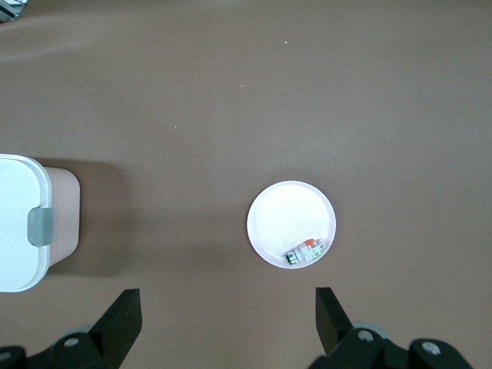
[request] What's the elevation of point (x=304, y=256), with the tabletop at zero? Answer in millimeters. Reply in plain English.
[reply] It's 35 mm up.
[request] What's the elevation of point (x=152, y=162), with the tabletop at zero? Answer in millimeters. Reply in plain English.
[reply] Its height is 0 mm.
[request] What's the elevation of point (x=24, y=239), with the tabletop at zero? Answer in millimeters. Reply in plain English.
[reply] It's 151 mm up.
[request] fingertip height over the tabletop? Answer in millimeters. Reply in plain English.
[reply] The drop is 477 mm.
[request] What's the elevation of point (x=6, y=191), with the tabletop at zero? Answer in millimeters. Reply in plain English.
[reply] It's 152 mm up.
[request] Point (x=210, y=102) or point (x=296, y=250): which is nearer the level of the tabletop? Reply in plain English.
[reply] Point (x=210, y=102) is lower.
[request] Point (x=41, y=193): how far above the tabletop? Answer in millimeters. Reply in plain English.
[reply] It's 149 mm up.
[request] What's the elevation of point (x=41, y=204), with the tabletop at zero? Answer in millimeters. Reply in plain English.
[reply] Its height is 148 mm.
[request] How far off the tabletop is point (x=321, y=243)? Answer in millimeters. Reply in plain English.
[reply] It's 19 mm up.
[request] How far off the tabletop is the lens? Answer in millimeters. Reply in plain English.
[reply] It's 638 mm up.
